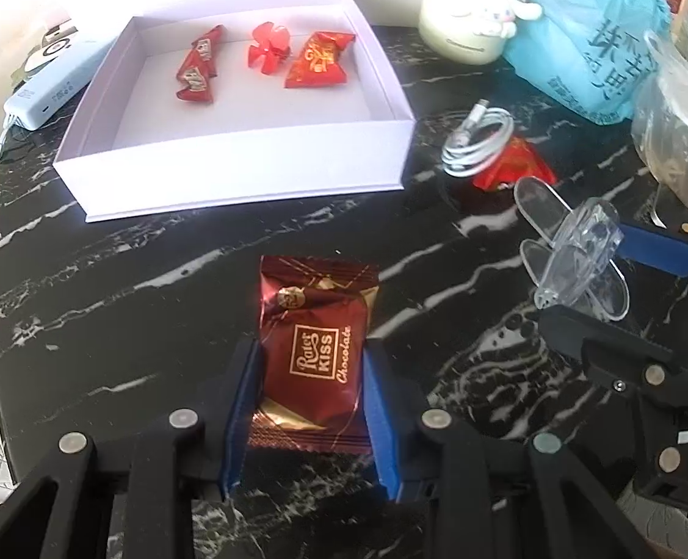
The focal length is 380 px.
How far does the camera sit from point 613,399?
0.192 m

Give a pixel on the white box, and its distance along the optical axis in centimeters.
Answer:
(232, 171), 20.9 centimeters

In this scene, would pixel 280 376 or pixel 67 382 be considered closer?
pixel 280 376

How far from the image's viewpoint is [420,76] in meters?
0.317

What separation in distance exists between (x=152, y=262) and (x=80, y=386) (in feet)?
0.298

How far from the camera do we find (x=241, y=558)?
0.144 meters

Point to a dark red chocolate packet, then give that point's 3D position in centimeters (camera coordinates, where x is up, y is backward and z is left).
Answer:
(314, 354), at (-2.4, -11.8, 0.9)

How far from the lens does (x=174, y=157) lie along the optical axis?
188 millimetres

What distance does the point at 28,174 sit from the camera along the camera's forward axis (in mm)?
237

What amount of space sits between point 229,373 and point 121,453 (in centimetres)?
3.8

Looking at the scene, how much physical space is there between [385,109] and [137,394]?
242 mm

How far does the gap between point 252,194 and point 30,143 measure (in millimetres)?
259

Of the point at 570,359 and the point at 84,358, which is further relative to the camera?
the point at 570,359

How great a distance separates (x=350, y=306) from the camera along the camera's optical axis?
0.410ft

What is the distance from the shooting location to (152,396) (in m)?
0.176

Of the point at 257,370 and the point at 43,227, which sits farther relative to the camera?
the point at 43,227

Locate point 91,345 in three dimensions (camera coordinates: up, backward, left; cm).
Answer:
(-4.3, -18.3, 14.8)

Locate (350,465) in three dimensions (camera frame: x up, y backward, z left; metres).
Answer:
(-0.093, -0.172, -0.005)

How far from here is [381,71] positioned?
23.9cm
